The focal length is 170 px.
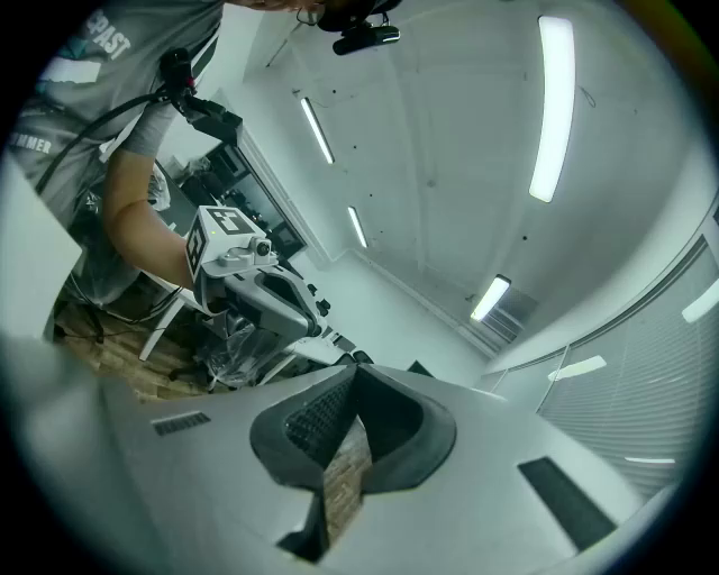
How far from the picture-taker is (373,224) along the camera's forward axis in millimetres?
4381

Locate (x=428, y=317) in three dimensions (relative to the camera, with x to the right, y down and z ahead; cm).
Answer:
(168.0, 88.6, 393.9)

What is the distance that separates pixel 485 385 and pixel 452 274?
2.355 m

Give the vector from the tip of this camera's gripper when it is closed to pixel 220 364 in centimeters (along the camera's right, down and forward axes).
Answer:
(-106.8, 59.3, 91.4)

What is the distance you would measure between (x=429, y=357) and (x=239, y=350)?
3.599 m

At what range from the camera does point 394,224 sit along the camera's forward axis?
3.840 m

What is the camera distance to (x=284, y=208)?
4.259 metres

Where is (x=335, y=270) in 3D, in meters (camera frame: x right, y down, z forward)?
(-0.894, -0.402, 6.161)

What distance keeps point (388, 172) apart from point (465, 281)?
275.3cm

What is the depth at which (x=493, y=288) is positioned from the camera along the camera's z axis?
2034 millimetres

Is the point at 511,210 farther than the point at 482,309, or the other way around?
the point at 482,309

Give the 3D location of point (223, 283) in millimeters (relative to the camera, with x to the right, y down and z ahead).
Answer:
(-151, 3, 159)

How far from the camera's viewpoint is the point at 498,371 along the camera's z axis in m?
2.290

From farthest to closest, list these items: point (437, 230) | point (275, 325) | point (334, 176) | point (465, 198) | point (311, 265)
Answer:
point (311, 265) → point (334, 176) → point (437, 230) → point (465, 198) → point (275, 325)

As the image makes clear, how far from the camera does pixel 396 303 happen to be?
449.9 centimetres

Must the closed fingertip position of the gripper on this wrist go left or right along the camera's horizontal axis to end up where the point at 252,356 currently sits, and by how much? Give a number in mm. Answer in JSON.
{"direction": "left", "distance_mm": 890}

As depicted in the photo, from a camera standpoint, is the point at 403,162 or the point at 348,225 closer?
the point at 403,162

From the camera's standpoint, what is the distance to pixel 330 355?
2.686 m

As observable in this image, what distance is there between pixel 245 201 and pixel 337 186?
251.5cm

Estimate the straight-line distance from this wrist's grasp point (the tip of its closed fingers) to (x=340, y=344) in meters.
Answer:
3.568

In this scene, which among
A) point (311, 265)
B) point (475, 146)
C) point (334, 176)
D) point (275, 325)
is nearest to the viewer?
point (275, 325)

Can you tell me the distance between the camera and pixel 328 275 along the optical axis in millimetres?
6137

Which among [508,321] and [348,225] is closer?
[508,321]

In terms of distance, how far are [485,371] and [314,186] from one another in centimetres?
626.4

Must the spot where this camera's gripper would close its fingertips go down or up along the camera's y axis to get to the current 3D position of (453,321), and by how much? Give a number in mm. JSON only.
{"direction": "down", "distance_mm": 805}

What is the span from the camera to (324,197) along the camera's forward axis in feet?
15.846

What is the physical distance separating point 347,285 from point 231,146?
5.060 meters
